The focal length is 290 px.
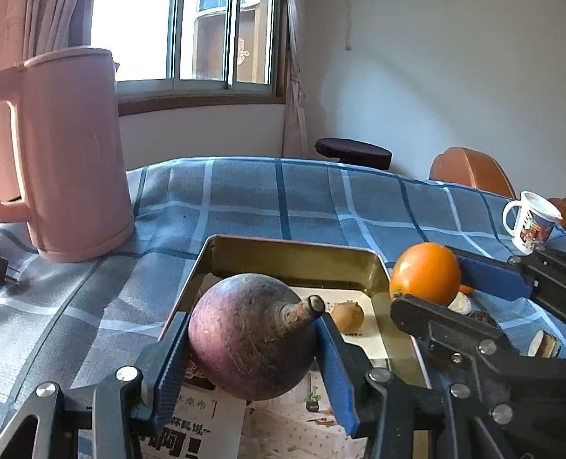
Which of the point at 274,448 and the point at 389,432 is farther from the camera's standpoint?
the point at 274,448

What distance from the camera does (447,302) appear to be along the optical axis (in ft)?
0.376

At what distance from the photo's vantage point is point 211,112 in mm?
1508

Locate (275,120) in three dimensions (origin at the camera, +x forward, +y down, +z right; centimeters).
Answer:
(227.5, -91.4, -4.6)

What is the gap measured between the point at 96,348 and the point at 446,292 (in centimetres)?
21.9

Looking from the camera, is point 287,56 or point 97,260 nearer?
point 97,260

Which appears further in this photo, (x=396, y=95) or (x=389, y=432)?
(x=396, y=95)

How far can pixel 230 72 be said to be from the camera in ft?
5.432

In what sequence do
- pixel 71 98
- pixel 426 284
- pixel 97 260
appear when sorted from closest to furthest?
pixel 426 284, pixel 71 98, pixel 97 260

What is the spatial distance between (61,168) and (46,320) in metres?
0.148

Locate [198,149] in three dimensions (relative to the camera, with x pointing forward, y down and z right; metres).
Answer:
(1.490, -0.450, -0.458)

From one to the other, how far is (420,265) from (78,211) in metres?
0.300

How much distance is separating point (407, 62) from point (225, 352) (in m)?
2.693

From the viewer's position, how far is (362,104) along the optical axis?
2359 mm

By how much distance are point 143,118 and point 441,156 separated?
1.853m

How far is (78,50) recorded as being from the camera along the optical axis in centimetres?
17.8

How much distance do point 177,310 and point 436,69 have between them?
267.9 cm

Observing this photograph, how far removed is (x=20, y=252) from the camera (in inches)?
9.26

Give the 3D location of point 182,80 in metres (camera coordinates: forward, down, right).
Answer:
(1.298, -0.800, -0.504)

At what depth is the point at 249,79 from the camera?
6.608 ft

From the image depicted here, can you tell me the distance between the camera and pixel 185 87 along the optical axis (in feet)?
4.411

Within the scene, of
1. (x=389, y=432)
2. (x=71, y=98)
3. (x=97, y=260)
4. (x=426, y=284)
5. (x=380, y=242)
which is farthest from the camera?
(x=380, y=242)

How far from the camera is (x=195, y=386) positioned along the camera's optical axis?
0.150 meters
